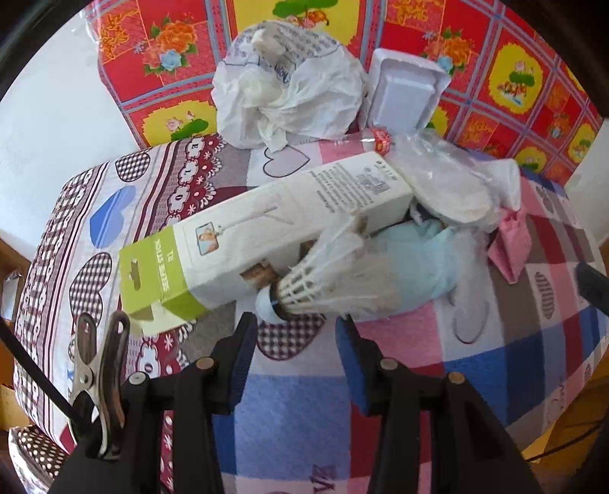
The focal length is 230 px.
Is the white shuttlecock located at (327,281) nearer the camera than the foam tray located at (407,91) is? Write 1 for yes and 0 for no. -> 1
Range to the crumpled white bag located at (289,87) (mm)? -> 173 mm
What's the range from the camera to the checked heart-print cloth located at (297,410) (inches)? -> 4.9 in
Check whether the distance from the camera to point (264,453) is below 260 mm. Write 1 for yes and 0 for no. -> 1
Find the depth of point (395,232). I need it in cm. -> 16.7 cm
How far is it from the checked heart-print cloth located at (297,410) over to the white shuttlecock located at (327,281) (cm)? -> 8.6 cm
